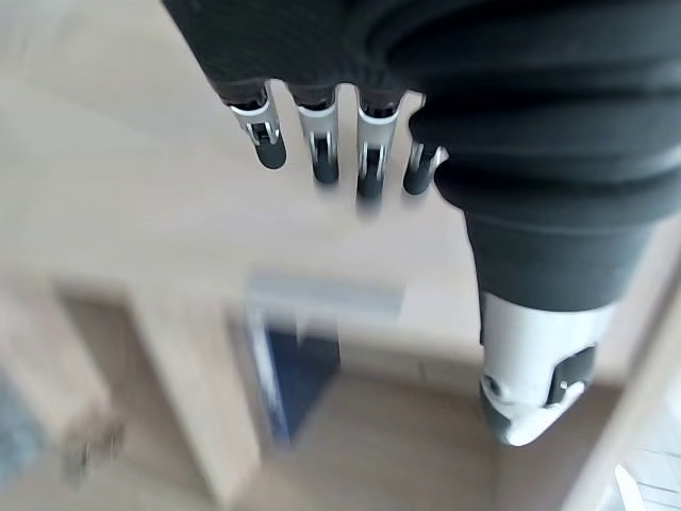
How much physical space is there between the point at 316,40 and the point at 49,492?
32.20 inches

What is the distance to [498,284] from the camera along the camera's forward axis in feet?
0.23

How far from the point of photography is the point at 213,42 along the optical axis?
0.07 meters

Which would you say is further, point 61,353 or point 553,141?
point 61,353

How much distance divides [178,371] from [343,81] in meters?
0.39

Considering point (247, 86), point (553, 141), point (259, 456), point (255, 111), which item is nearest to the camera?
point (553, 141)

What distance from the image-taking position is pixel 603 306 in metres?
0.06

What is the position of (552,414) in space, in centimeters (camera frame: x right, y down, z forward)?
(5.1, 3.5, 8.4)

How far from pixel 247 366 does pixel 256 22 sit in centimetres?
47.1

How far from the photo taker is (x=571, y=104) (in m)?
0.04

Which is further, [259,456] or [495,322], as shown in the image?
[259,456]

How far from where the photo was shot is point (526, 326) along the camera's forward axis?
0.227ft

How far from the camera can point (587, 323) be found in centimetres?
6.5

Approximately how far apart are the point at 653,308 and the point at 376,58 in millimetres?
207

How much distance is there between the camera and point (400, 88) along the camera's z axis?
70 mm

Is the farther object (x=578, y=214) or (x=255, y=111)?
(x=255, y=111)

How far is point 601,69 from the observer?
4.2 cm

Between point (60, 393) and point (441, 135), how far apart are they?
0.84 meters

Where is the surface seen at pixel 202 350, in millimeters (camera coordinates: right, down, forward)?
(-178, 95, 413)

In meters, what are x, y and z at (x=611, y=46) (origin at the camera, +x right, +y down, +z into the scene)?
(0.031, -0.027, 0.040)

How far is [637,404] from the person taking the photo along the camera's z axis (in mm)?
197

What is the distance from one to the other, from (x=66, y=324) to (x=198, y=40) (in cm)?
75.8

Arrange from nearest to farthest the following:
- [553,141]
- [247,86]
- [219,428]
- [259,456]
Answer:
[553,141], [247,86], [219,428], [259,456]
